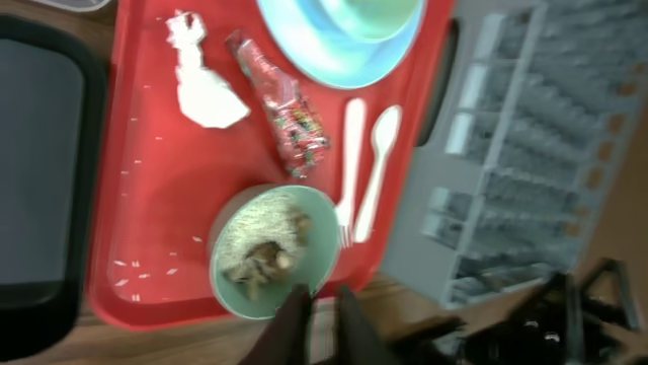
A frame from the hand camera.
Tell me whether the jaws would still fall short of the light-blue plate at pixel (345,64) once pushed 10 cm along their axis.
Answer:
Yes
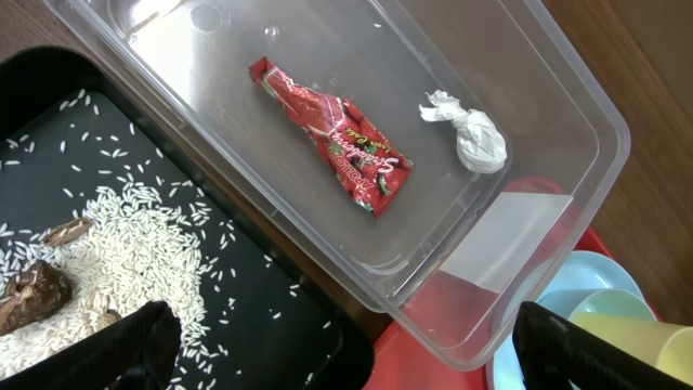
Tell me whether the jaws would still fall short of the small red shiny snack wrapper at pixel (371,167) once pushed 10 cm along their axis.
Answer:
Yes
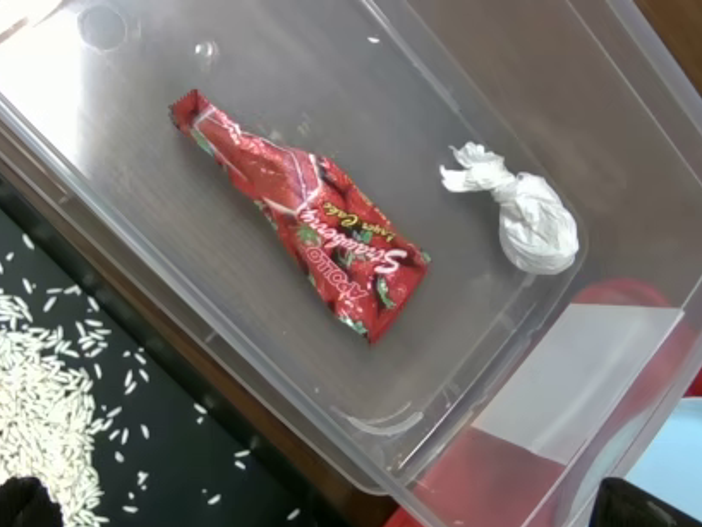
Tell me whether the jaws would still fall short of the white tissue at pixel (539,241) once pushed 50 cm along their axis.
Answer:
No
